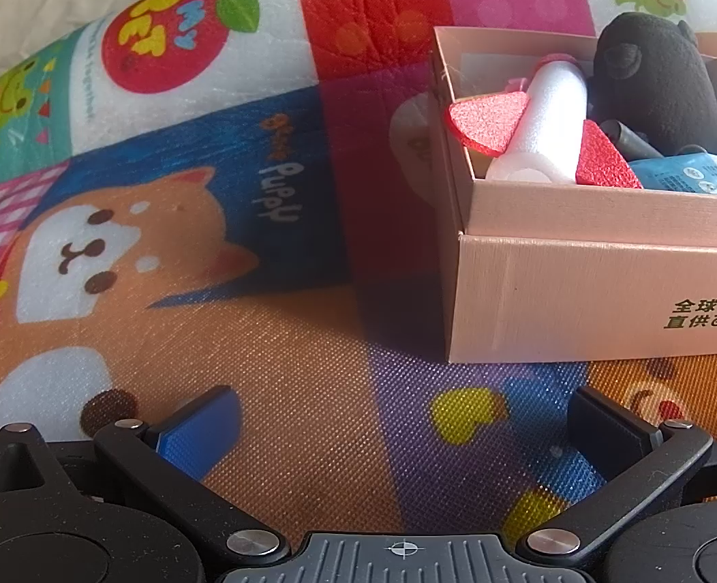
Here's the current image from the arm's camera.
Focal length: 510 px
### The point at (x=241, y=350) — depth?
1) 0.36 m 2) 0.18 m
2) 0.18 m

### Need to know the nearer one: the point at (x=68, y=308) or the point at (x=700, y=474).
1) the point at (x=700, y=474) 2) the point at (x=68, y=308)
1) the point at (x=700, y=474)

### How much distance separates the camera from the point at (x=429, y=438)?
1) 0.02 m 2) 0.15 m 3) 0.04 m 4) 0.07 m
2) 0.15 m

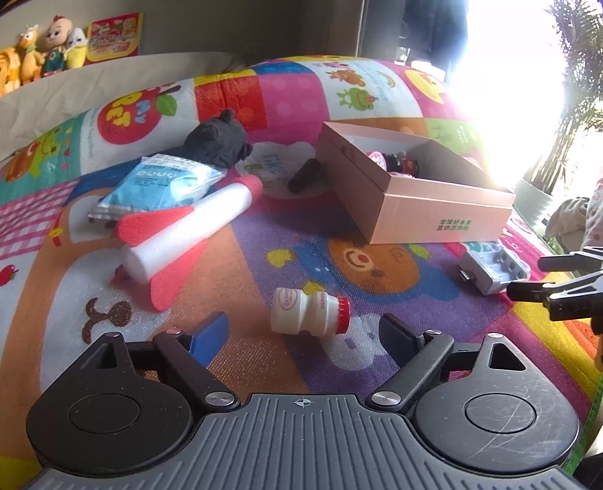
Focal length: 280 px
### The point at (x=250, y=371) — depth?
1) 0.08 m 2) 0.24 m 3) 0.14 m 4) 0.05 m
3) 0.14 m

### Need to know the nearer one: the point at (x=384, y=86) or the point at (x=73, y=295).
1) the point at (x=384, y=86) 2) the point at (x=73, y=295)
2) the point at (x=73, y=295)

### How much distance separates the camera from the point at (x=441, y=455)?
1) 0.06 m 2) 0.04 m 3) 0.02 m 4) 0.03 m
2) 0.04 m

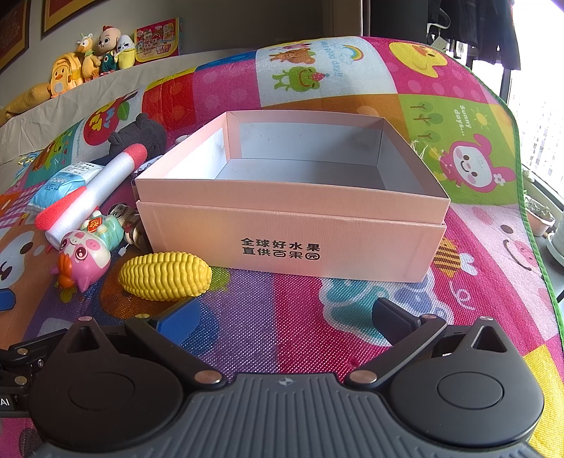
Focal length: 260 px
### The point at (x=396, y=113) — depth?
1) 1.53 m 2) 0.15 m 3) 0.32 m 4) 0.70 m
3) 0.32 m

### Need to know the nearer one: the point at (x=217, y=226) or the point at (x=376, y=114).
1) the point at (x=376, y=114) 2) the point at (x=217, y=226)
2) the point at (x=217, y=226)

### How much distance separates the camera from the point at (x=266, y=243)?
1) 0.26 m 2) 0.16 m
2) 0.16 m

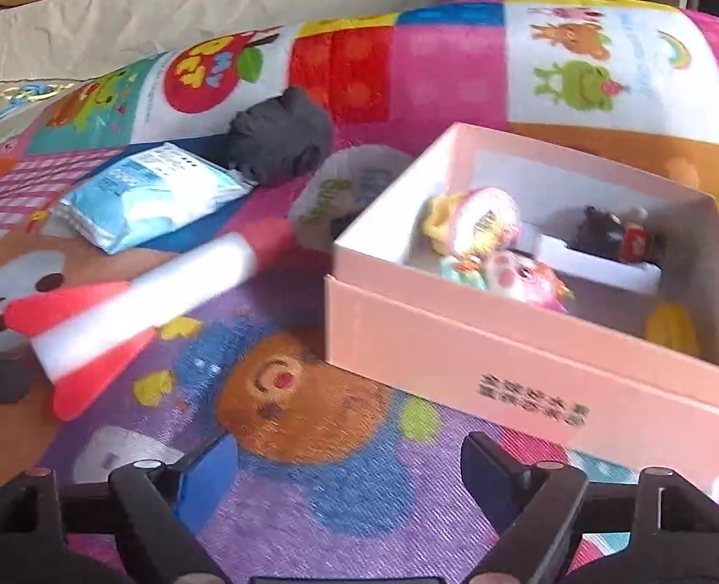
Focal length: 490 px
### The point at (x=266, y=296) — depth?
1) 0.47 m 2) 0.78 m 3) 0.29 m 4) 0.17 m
3) 0.29 m

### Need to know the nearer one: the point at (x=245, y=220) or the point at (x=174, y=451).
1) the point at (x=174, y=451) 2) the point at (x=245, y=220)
1) the point at (x=174, y=451)

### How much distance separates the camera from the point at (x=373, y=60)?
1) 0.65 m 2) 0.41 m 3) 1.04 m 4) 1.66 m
2) 0.41 m

